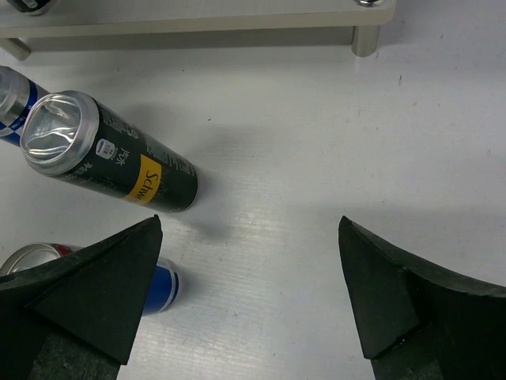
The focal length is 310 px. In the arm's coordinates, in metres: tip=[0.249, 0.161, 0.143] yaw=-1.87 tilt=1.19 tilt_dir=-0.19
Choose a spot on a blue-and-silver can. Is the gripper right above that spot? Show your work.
Blue-and-silver can: at (20, 93)
Where the gripper would land: (293, 253)
Offset right in the picture ≈ -0.178 m
Offset up in the picture ≈ 0.105 m
Picture right, in the arm's axes = (cos(yaw), sin(yaw)) = (cos(-1.87), sin(-1.87)) = (-0.295, -0.956)
Picture up, in the arm's axes = (-sin(yaw), cos(yaw)) = (0.956, -0.295)
Move = offset right · picture right + offset up · picture up = -0.178 · (-0.295, -0.956) + 0.105 · (0.956, -0.295) = (0.153, 0.139) m
Target = tip + move = (0.249, 0.161) + (0.153, 0.139) = (0.402, 0.300) m
Distance to move = √(0.153² + 0.139²) = 0.207 m
Lined up (within 0.02 m)? 0.207 ≥ 0.02, so no
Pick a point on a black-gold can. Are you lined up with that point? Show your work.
Black-gold can: at (76, 142)
Where the gripper would land: (293, 253)
Offset right in the picture ≈ -0.100 m
Offset up in the picture ≈ 0.050 m
Picture right, in the arm's axes = (cos(yaw), sin(yaw)) = (cos(-1.87), sin(-1.87)) = (-0.295, -0.956)
Picture up, in the arm's axes = (-sin(yaw), cos(yaw)) = (0.956, -0.295)
Move = offset right · picture right + offset up · picture up = -0.100 · (-0.295, -0.956) + 0.050 · (0.956, -0.295) = (0.077, 0.081) m
Target = tip + move = (0.249, 0.161) + (0.077, 0.081) = (0.326, 0.242) m
Distance to move = √(0.077² + 0.081²) = 0.112 m
Lined up (within 0.02 m)? 0.112 ≥ 0.02, so no
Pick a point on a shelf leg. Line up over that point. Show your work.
Shelf leg: at (364, 43)
Where the gripper would land: (293, 253)
Offset right in the picture ≈ 0.076 m
Offset up in the picture ≈ 0.194 m
Picture right, in the arm's axes = (cos(yaw), sin(yaw)) = (cos(-1.87), sin(-1.87)) = (-0.295, -0.956)
Picture up, in the arm's axes = (-sin(yaw), cos(yaw)) = (0.956, -0.295)
Move = offset right · picture right + offset up · picture up = 0.076 · (-0.295, -0.956) + 0.194 · (0.956, -0.295) = (0.163, -0.130) m
Target = tip + move = (0.249, 0.161) + (0.163, -0.130) = (0.412, 0.031) m
Distance to move = √(0.163² + (-0.130)²) = 0.208 m
Lined up before moving (within 0.02 m)? 0.208 ≥ 0.02, so no
